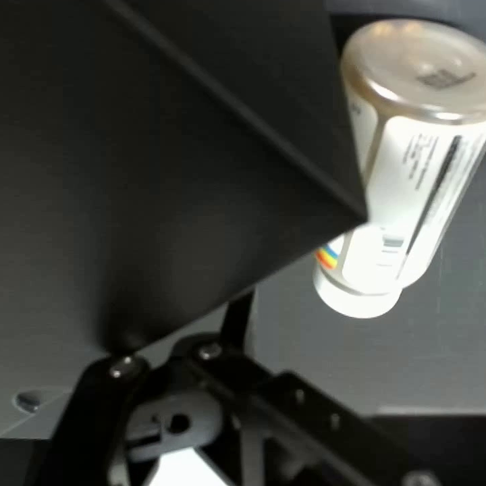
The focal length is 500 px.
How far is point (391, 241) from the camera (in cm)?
17.5
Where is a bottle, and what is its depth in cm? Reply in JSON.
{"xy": [427, 79], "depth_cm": 14.5}
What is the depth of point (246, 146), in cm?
7.3
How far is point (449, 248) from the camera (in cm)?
25.8
